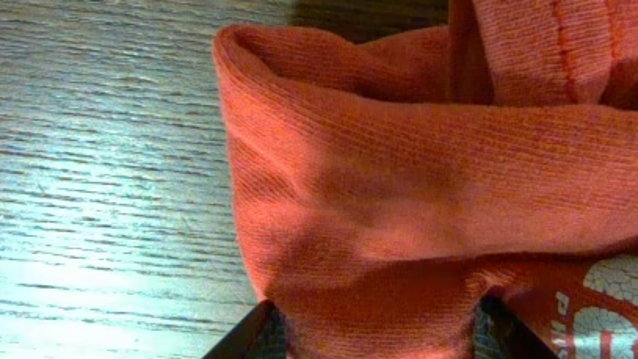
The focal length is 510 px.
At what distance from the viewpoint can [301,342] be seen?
0.306 feet

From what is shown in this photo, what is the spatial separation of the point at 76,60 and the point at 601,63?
0.091 meters

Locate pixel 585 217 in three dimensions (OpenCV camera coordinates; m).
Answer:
(0.039, 0.006, 0.071)

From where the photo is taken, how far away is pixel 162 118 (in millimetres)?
105

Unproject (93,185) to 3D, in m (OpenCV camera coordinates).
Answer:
(-0.048, 0.001, 0.116)

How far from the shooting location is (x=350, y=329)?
90 mm

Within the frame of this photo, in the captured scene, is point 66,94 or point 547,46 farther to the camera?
point 66,94

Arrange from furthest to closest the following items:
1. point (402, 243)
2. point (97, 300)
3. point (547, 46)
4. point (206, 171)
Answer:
1. point (97, 300)
2. point (206, 171)
3. point (402, 243)
4. point (547, 46)

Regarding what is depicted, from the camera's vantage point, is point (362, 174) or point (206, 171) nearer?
point (362, 174)

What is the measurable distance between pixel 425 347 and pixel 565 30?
0.057 meters

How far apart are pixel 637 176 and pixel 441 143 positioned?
1.09 inches

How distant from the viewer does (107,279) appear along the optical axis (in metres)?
0.132

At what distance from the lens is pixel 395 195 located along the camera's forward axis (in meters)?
0.075

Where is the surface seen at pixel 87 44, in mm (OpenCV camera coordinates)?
(-42, -25, 98)

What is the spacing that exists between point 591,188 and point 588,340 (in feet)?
0.096

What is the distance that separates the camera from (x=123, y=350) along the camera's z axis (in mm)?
146

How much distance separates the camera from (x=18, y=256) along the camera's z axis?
0.131 m

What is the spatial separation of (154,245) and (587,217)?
9.3 cm

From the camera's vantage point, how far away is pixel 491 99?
0.238 ft

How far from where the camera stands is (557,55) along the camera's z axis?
6.4cm

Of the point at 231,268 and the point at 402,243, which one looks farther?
the point at 231,268

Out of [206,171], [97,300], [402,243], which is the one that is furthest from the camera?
[97,300]

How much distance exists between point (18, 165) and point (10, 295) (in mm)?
41
